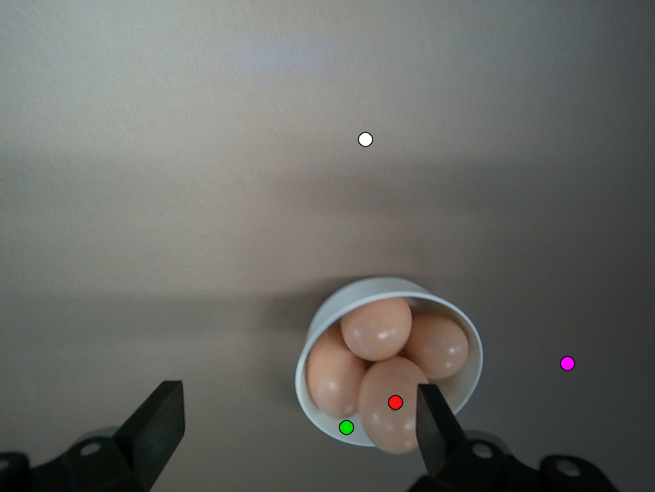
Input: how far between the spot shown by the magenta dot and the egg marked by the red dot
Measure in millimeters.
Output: 191 mm
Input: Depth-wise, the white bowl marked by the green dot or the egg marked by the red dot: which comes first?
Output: the egg
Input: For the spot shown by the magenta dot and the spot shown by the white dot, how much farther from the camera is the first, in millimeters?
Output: 84 mm
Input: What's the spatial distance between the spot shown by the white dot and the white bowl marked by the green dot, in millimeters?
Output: 181 mm
